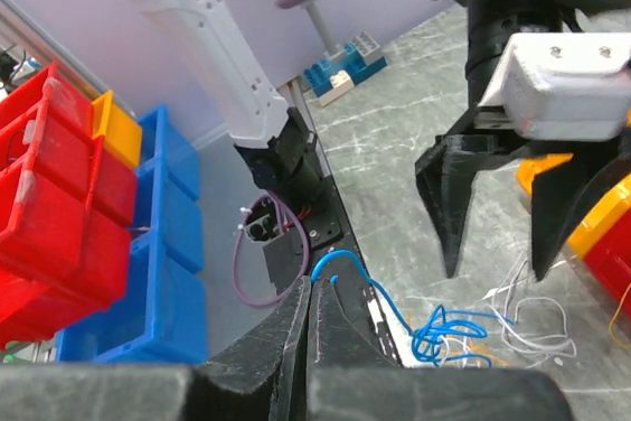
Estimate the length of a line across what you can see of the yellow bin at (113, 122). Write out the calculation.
Actual span ≈ 11.3 cm
Edges: (92, 101), (139, 161)
Span in the image = √((139 − 92)² + (161 − 101)²) = 76 px
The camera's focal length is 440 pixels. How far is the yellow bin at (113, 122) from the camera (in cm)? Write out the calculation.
Distance = focal length × actual span / span in the image = 440 × 11.3 / 76 = 65.4 cm
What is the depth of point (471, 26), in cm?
27.3
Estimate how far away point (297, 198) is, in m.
0.600
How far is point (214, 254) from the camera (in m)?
0.664
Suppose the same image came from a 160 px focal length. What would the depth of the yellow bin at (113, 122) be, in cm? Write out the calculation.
Distance = focal length × actual span / span in the image = 160 × 11.3 / 76 = 23.8 cm
